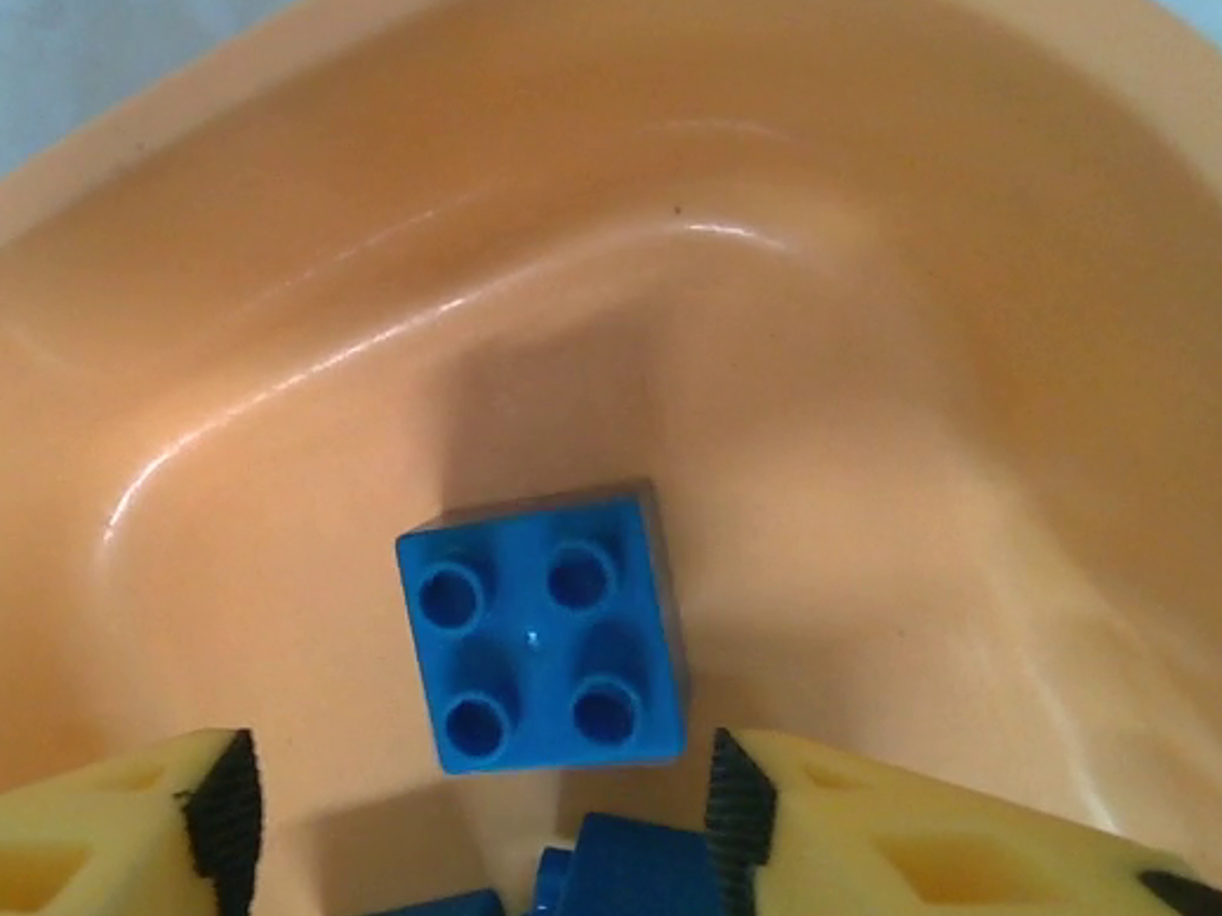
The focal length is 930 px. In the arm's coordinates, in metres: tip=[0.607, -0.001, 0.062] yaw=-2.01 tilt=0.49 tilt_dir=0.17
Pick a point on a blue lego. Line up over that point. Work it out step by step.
Blue lego: pixel (629, 910)
Spot straight below the gripper: (530, 712)
Gap right in the image ≈ 0.012 m
Gap up in the image ≈ -0.024 m
Image right, in the arm's axes = (cos(yaw), sin(yaw)) = (cos(-2.01), sin(-2.01)) = (-0.425, -0.905)
Image up, in the arm's axes = (-sin(yaw), cos(yaw)) = (0.905, -0.425)
Move = gap right × image right + gap up × image up = 0.012 × (-0.425, -0.905) + (-0.024) × (0.905, -0.425) = (-0.027, -0.001) m
Goal = tip + move = (0.607, -0.001) + (-0.027, -0.001) = (0.580, -0.002) m
Length of the move = √((-0.027)² + (-0.001)²) = 0.027 m
Lined up to begin with (within 0.02 m)? 0.027 ≥ 0.02, so no
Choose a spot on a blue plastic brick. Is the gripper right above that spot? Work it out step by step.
Blue plastic brick: pixel (540, 603)
Spot straight below the gripper: (530, 712)
Gap right in the image ≈ 0.002 m
Gap up in the image ≈ 0.013 m
Image right, in the arm's axes = (cos(yaw), sin(yaw)) = (cos(-2.01), sin(-2.01)) = (-0.425, -0.905)
Image up, in the arm's axes = (-sin(yaw), cos(yaw)) = (0.905, -0.425)
Move = gap right × image right + gap up × image up = 0.002 × (-0.425, -0.905) + 0.013 × (0.905, -0.425) = (0.011, -0.007) m
Goal = tip + move = (0.607, -0.001) + (0.011, -0.007) = (0.618, -0.008) m
Length of the move = √(0.011² + (-0.007)²) = 0.013 m
Lined up (within 0.02 m)? 0.013 < 0.02, so yes
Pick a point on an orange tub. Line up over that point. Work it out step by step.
Orange tub: pixel (797, 198)
Spot straight below the gripper: (530, 712)
Gap right in the image ≈ 0.031 m
Gap up in the image ≈ 0.062 m
Image right, in the arm's axes = (cos(yaw), sin(yaw)) = (cos(-2.01), sin(-2.01)) = (-0.425, -0.905)
Image up, in the arm's axes = (-sin(yaw), cos(yaw)) = (0.905, -0.425)
Move = gap right × image right + gap up × image up = 0.031 × (-0.425, -0.905) + 0.062 × (0.905, -0.425) = (0.043, -0.054) m
Goal = tip + move = (0.607, -0.001) + (0.043, -0.054) = (0.650, -0.055) m
Length of the move = √(0.043² + (-0.054)²) = 0.069 m
Lined up to begin with (within 0.02 m)? 0.069 ≥ 0.02, so no
